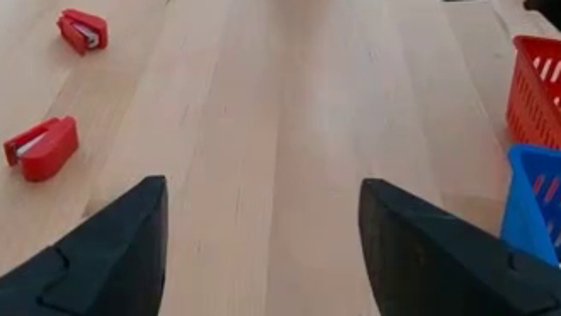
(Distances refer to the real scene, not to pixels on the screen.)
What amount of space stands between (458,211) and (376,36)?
18.7 centimetres

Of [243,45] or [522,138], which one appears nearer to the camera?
[522,138]

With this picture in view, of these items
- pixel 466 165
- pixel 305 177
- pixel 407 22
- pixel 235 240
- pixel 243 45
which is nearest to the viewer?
pixel 235 240

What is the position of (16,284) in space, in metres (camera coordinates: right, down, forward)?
(-0.030, 0.015, 0.061)

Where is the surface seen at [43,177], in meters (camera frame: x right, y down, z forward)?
(-0.125, 0.011, 0.278)

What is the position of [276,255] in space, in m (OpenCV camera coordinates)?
(-0.003, 0.046, 0.270)

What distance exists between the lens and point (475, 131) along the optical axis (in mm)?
371

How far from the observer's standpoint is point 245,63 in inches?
15.44

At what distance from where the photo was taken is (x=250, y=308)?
24.6 cm

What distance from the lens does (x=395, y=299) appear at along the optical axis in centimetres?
9.4

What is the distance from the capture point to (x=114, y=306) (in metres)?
0.07

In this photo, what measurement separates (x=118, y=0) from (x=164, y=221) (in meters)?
0.38

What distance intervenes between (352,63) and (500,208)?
0.15 meters

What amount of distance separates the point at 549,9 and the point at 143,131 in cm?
23.7

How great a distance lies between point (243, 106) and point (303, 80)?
5.5cm

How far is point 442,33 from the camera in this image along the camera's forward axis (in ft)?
1.53

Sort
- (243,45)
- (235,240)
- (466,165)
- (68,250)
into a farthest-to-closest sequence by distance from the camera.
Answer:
1. (243,45)
2. (466,165)
3. (235,240)
4. (68,250)

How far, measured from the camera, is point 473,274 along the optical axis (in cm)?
7.2

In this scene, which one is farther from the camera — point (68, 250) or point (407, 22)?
point (407, 22)

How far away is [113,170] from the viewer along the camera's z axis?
29.3 centimetres

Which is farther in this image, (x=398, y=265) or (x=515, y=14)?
(x=515, y=14)

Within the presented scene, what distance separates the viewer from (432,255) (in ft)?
0.27
